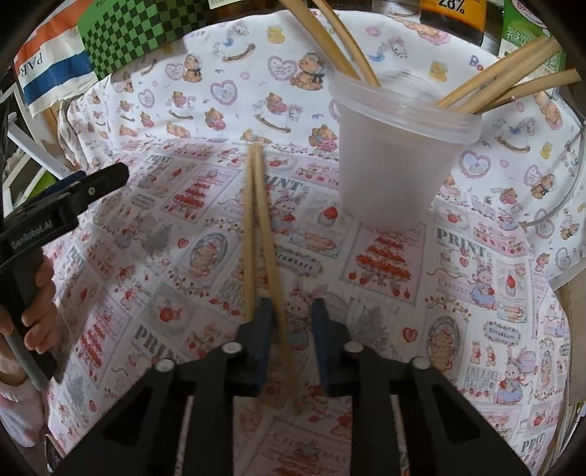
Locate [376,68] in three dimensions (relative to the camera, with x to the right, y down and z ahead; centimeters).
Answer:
(6.6, -13.9, 12.4)

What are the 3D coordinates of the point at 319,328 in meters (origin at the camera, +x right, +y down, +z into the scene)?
(0.013, 0.037, 0.098)

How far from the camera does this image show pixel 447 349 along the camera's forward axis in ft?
0.348

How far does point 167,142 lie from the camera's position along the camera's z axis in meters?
0.264

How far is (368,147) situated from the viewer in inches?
4.24

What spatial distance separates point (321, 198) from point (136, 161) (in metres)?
0.275

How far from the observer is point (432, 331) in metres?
0.114

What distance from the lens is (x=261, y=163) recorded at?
0.210 metres

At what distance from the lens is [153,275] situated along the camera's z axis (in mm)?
149

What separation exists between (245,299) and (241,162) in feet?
0.471

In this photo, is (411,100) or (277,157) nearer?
(411,100)

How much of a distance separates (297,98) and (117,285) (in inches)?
9.06

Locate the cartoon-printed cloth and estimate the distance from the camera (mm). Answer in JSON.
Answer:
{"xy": [475, 293], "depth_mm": 123}

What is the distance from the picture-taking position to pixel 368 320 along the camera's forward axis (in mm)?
124

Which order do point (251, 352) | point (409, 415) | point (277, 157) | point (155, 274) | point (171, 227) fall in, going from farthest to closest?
point (277, 157)
point (171, 227)
point (155, 274)
point (251, 352)
point (409, 415)

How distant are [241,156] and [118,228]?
0.501 ft

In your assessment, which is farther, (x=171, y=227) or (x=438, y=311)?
(x=171, y=227)

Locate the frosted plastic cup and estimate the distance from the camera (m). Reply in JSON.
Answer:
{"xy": [399, 161], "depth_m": 0.102}

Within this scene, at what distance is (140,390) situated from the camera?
1.96 inches
